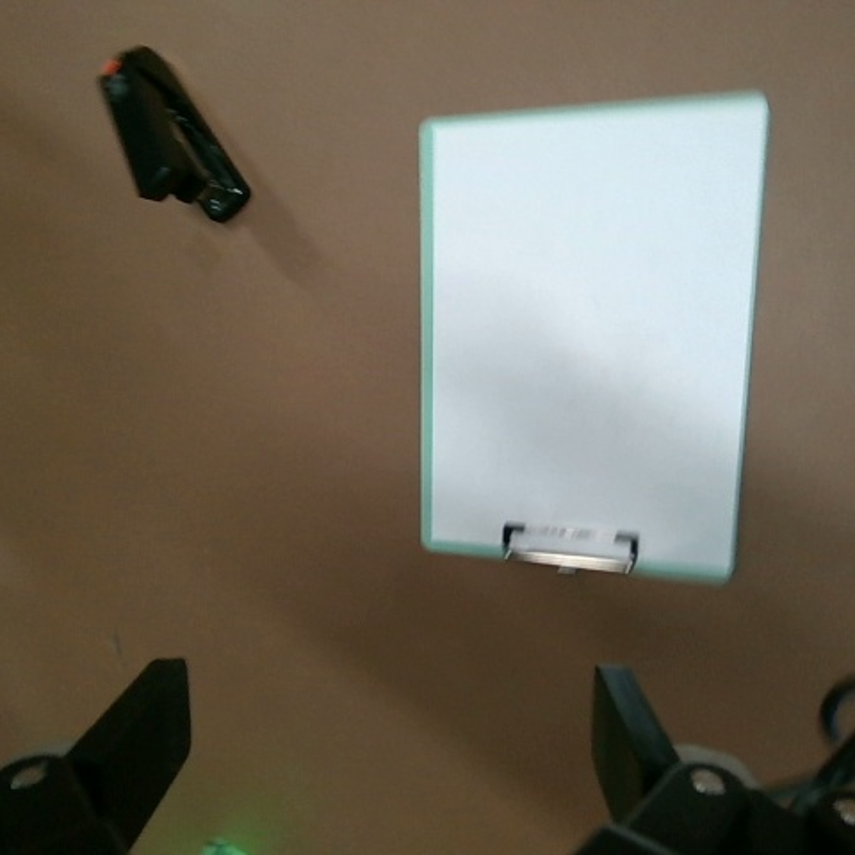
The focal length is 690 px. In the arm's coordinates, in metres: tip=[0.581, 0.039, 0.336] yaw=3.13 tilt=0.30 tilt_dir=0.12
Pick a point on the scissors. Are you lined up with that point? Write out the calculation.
Scissors: at (843, 770)
Going straight down, the gripper lands at: (565, 443)
Offset right in the picture ≈ 0.192 m
Offset up in the picture ≈ -0.216 m
Picture right, in the arm's axes = (cos(yaw), sin(yaw)) = (cos(3.13), sin(3.13)) = (-1.000, 0.012)
Picture up, in the arm's axes = (-sin(yaw), cos(yaw)) = (-0.012, -1.000)
Move = offset right * picture right + offset up * picture up = 0.192 * (-1.000, 0.012) + (-0.216) * (-0.012, -1.000) = (-0.189, 0.218) m
New position = tip + move = (0.581, 0.039) + (-0.189, 0.218) = (0.392, 0.257) m
Length of the move = sqrt((-0.189)^2 + 0.218^2) = 0.289 m
Lined up (within 0.02 m)? 0.289 >= 0.02, so no
